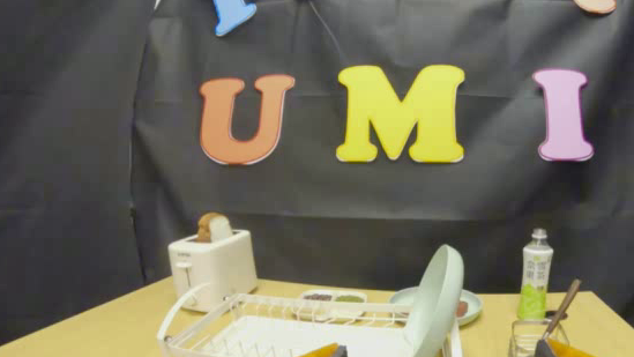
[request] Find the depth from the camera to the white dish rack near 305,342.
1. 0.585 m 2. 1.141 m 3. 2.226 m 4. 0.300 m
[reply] 1. 0.585 m
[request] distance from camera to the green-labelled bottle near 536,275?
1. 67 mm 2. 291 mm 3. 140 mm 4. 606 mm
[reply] 4. 606 mm
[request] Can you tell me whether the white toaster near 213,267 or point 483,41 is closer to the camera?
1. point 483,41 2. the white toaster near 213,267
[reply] 2. the white toaster near 213,267
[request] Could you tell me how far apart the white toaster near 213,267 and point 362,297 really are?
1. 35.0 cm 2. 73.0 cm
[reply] 1. 35.0 cm
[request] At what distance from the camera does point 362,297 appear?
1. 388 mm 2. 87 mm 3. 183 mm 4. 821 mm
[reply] 4. 821 mm
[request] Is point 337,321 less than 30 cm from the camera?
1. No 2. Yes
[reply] 1. No
